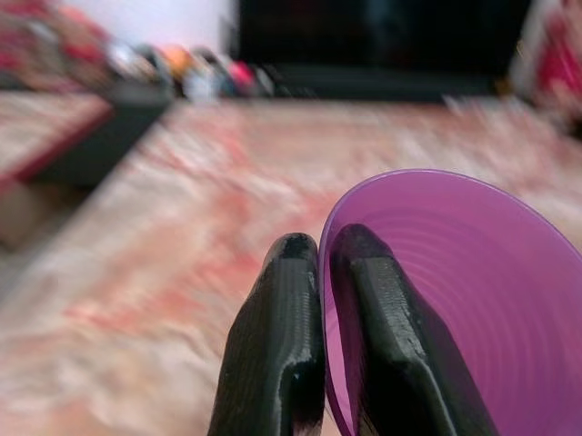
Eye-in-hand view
By my estimate, pixel <368, 154> is twenty-two inches from the camera.
Pixel <149, 376> is at a depth of ten inches.
In camera coordinates, pixel <251, 198> has a depth of eighteen inches.
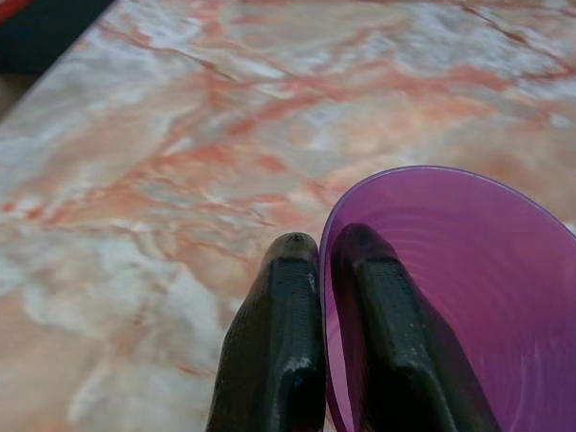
By my estimate, pixel <457, 264> is five inches from the camera.
Pixel <377, 113> is at a depth of fourteen inches.
In camera coordinates, pixel <403, 35> has a depth of nineteen inches.
